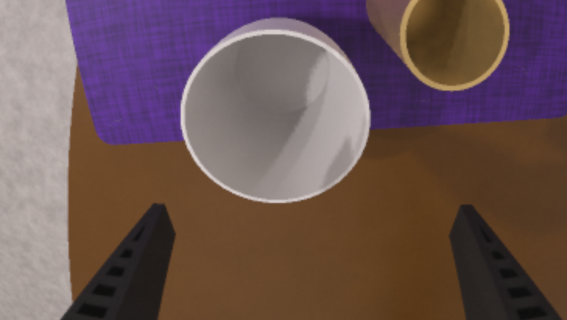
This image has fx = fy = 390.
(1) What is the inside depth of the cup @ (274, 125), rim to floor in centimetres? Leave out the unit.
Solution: 9
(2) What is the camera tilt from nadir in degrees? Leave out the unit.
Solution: 31
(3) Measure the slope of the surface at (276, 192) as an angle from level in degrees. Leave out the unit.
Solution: 87
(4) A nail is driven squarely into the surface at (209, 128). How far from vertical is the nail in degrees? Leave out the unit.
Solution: 85
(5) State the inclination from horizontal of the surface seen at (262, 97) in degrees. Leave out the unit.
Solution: 1
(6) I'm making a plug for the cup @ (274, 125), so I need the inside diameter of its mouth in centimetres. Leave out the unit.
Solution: 9
